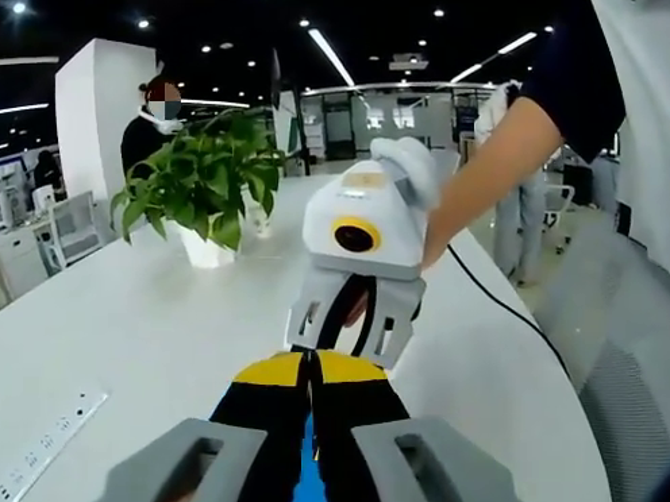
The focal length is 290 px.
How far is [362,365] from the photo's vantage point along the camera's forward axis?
0.097m

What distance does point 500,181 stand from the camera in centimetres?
23.6

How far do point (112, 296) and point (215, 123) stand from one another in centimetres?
44.9

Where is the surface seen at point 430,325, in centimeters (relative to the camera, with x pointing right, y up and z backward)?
(13.8, -10.9, -38.5)

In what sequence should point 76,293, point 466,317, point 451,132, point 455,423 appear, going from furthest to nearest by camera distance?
point 451,132, point 76,293, point 466,317, point 455,423

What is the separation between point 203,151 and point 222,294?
11.32 inches

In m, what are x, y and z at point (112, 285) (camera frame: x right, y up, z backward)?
(-0.524, -0.098, -0.527)

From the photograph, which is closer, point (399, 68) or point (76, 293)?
point (76, 293)

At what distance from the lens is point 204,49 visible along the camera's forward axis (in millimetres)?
3112

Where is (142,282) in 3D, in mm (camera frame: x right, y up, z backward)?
(-434, -83, -542)

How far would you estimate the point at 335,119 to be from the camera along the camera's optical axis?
5.135 metres

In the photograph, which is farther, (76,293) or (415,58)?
(415,58)

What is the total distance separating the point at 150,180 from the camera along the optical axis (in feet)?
1.513

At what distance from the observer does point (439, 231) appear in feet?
0.785

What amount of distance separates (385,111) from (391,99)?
0.284 metres

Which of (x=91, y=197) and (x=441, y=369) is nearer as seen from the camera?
(x=441, y=369)

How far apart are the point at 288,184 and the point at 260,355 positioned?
4.222 feet

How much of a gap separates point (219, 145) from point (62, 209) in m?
2.119

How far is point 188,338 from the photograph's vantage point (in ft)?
1.250

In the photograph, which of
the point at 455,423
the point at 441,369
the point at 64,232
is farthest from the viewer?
the point at 64,232

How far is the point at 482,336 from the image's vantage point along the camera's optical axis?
344 millimetres

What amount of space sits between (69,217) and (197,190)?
7.147 feet

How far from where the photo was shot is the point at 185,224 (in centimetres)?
46.3
